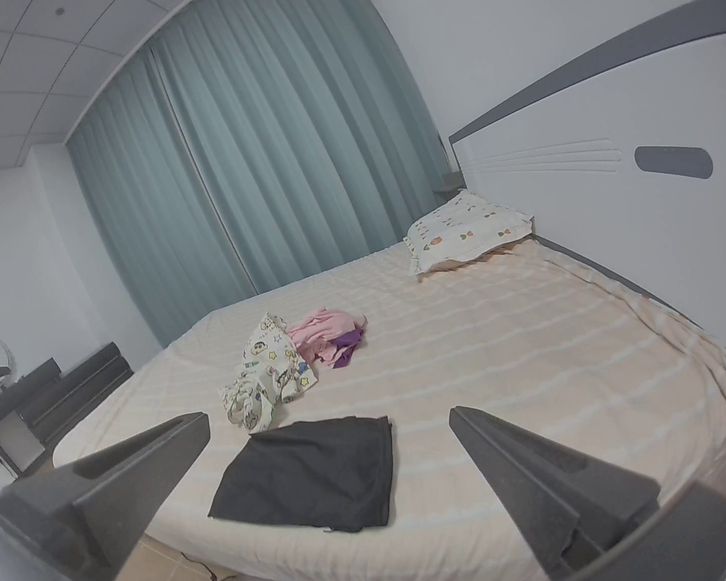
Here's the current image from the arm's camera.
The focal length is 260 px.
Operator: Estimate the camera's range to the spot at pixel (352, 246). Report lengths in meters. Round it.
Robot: 1.9 m.
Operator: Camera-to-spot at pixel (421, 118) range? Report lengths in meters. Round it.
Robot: 1.5 m.
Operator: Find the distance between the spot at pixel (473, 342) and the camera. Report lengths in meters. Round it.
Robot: 0.5 m.
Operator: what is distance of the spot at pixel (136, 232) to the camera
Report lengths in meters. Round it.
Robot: 1.9 m.
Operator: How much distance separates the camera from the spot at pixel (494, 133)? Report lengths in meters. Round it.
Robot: 0.8 m.
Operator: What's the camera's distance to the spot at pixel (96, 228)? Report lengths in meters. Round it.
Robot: 1.9 m.
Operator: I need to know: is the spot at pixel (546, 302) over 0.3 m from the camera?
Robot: Yes.
